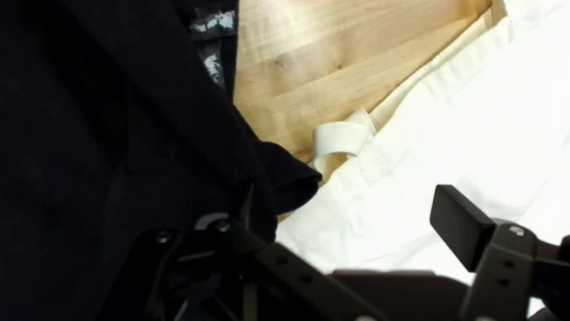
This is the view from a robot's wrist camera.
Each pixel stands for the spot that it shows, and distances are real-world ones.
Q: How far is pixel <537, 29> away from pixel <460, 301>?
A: about 31.7 centimetres
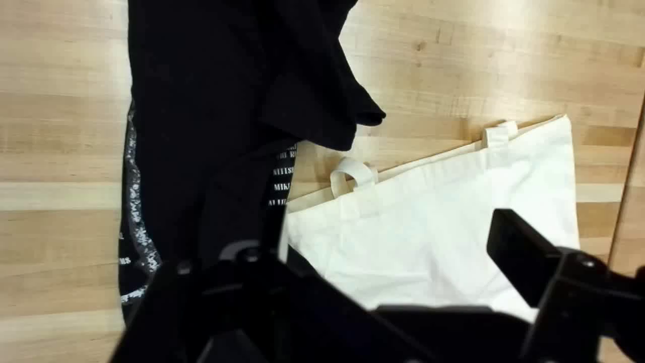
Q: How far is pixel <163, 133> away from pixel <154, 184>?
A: about 4.8 centimetres
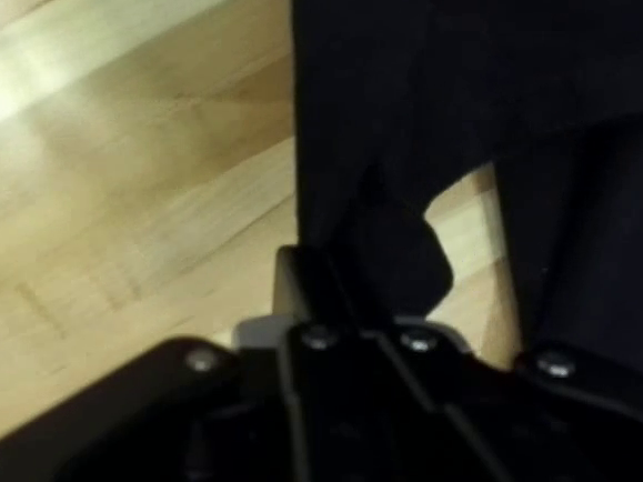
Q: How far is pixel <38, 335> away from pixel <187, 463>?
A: about 17.8 centimetres
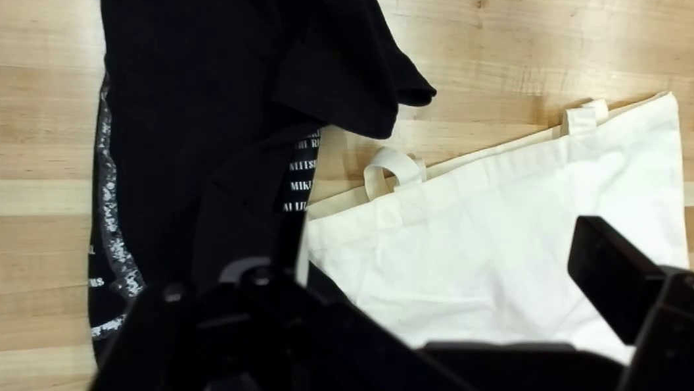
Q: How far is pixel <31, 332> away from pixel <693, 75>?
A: about 63.3 centimetres
